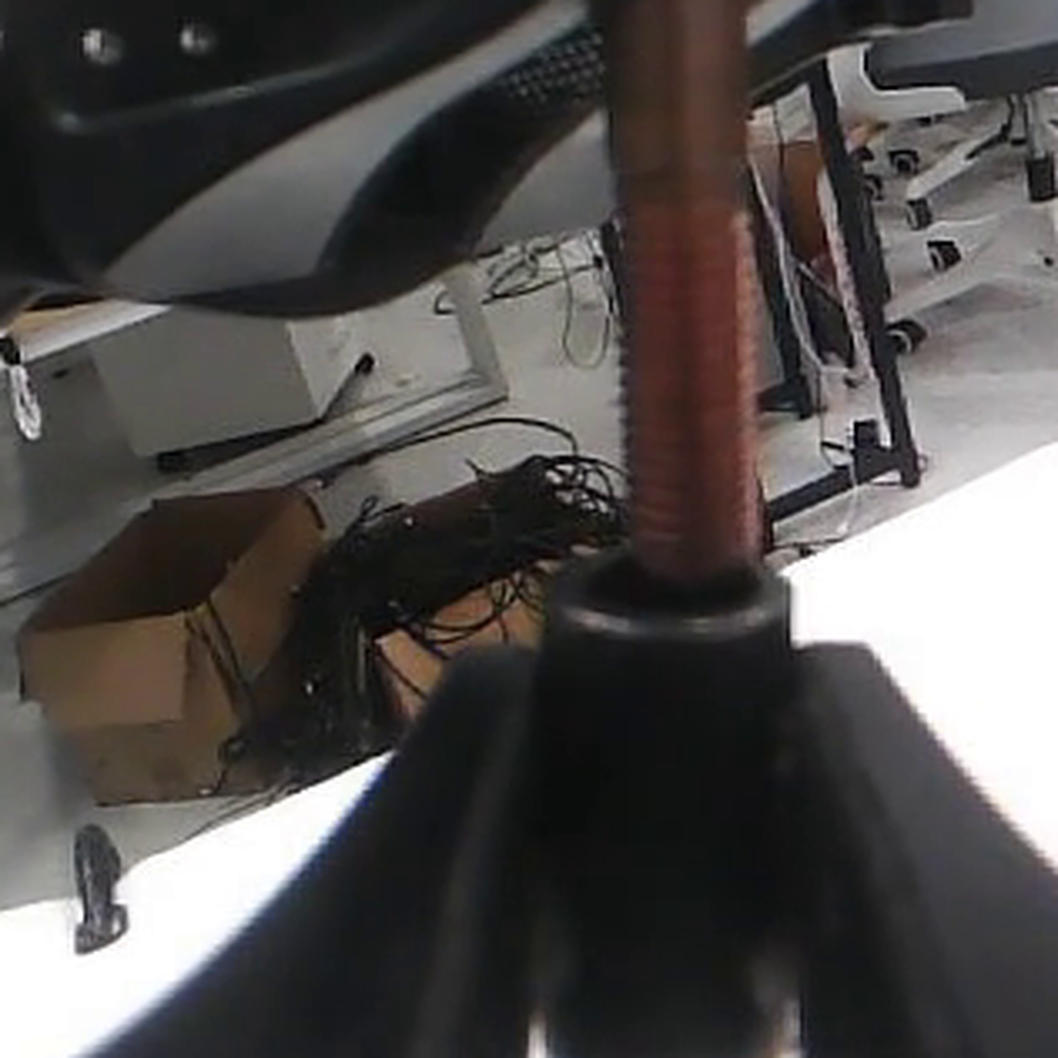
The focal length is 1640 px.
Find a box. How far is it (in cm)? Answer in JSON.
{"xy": [145, 657], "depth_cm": 198.9}
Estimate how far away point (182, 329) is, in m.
2.895
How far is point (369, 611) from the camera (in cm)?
200.3
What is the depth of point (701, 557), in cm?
10.8
